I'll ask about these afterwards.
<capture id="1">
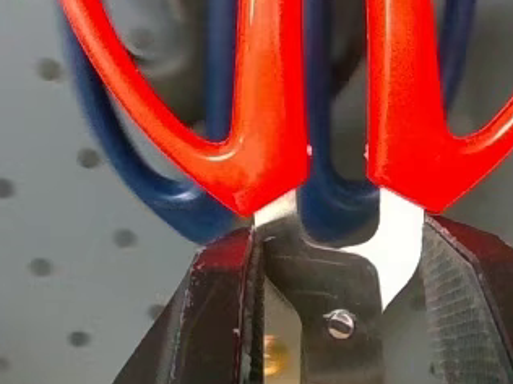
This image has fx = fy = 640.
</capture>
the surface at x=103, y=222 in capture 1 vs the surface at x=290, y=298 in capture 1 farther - The surface at x=103, y=222 in capture 1
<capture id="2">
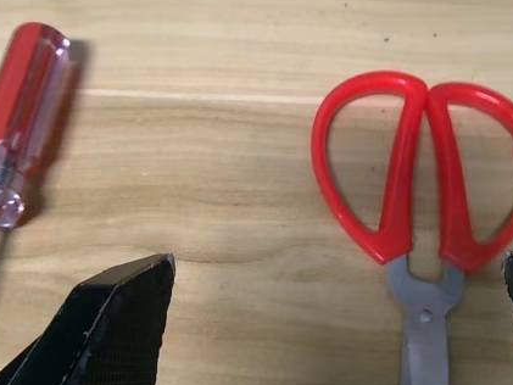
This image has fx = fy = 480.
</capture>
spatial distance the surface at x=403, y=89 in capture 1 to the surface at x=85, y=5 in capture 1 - 5 cm
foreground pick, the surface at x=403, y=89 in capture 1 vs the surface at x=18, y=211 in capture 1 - The surface at x=403, y=89 in capture 1
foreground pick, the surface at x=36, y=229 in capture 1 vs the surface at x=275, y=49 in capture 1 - The surface at x=275, y=49 in capture 1
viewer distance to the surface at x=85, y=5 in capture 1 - 10 cm
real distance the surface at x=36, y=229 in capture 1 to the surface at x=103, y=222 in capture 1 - 2 cm
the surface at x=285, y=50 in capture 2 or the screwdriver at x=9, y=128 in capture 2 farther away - The surface at x=285, y=50 in capture 2
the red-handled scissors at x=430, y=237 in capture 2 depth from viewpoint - 17 cm
